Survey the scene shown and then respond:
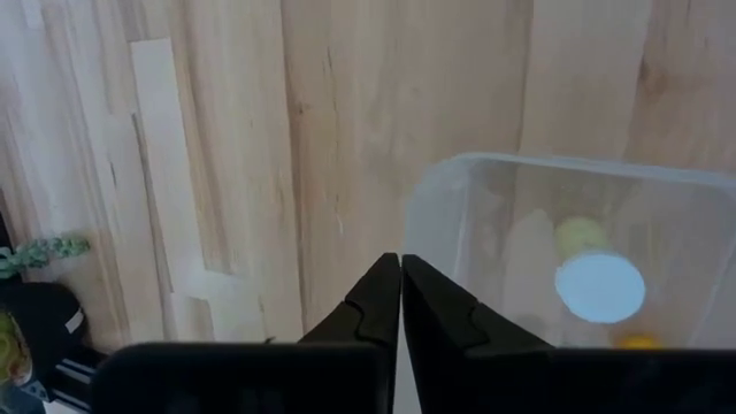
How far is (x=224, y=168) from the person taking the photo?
27.0 centimetres

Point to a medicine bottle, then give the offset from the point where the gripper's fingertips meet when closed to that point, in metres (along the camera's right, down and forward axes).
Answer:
(598,285), offset (0.073, 0.008, 0.024)

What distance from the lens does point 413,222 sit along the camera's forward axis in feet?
0.741

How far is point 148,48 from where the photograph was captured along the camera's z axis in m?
0.267

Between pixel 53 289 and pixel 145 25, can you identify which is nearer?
pixel 145 25

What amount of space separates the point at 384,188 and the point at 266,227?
0.098 m

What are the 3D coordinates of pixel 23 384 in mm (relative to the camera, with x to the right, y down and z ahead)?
(-327, 164, 348)

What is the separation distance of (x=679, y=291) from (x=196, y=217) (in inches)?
12.36

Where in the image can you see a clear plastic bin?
(460,190)

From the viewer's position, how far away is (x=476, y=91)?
7.60 inches

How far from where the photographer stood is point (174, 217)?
0.995ft

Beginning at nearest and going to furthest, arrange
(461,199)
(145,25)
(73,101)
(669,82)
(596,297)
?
(596,297) → (669,82) → (461,199) → (145,25) → (73,101)

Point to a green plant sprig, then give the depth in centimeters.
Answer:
(35, 253), 37.1 centimeters

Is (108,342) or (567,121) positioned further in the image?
(108,342)

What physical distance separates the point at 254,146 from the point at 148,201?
126 mm

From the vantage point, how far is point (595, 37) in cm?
16.8

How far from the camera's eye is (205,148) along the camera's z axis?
27.2 centimetres

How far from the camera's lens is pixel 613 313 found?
0.440ft

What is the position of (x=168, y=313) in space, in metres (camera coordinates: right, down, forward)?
(-0.185, 0.094, 0.339)

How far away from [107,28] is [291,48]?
16.3 centimetres
